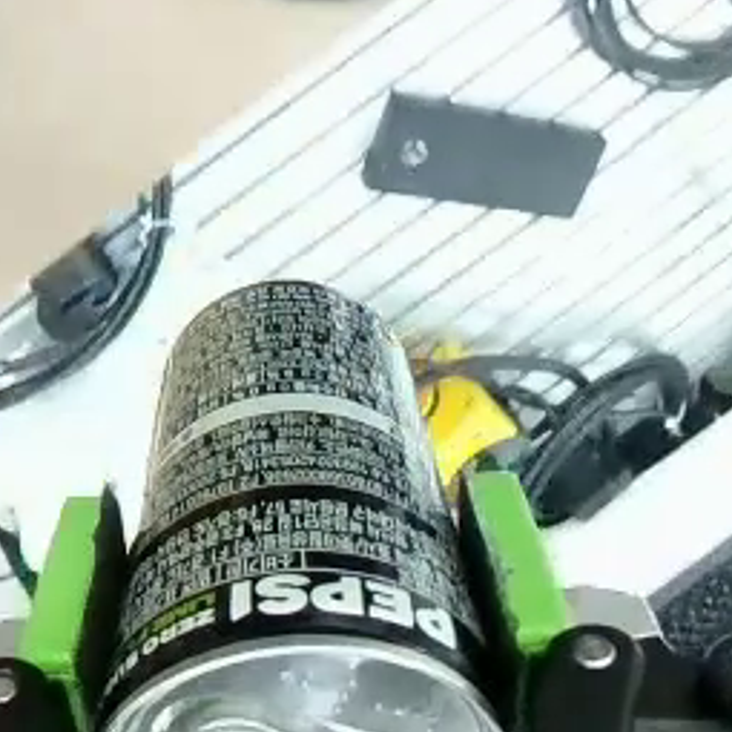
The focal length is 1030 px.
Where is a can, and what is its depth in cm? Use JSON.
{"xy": [297, 724], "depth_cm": 10.2}
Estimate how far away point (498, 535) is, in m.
0.123
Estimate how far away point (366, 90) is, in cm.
57.7
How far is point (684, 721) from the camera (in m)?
0.094
